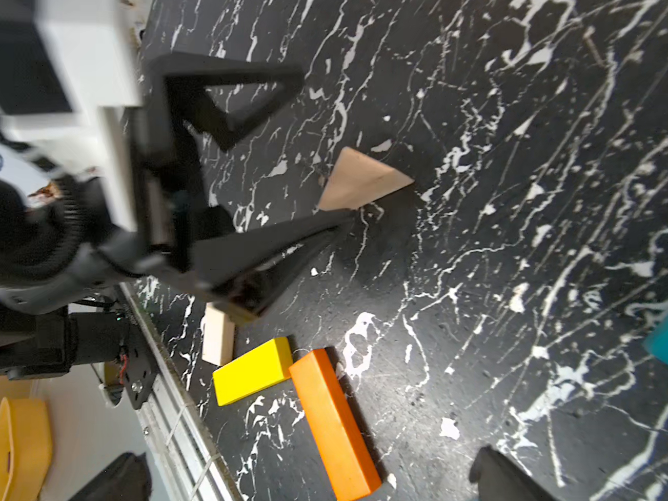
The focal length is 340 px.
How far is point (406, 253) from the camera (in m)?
0.217
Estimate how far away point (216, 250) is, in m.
0.152
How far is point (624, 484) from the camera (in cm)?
14.5
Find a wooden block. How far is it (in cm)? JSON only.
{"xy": [348, 462], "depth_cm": 21.9}
